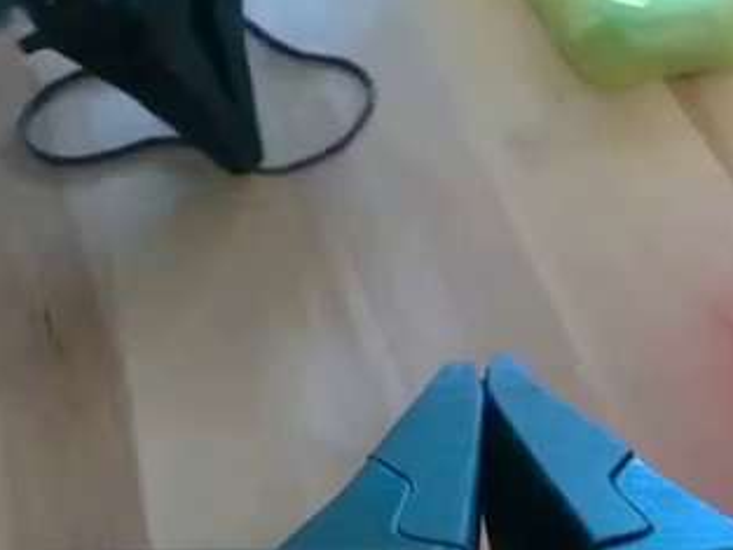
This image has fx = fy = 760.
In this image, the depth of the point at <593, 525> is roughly 61 millimetres.
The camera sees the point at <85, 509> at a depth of 212 millimetres.
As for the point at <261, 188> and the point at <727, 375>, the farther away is the point at <261, 188>.
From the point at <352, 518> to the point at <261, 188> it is 220 millimetres.
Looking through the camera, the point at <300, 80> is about 303 millimetres away.
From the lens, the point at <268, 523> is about 209 millimetres away.
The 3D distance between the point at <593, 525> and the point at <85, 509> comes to 183 millimetres.
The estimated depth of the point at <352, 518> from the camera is 62 millimetres.
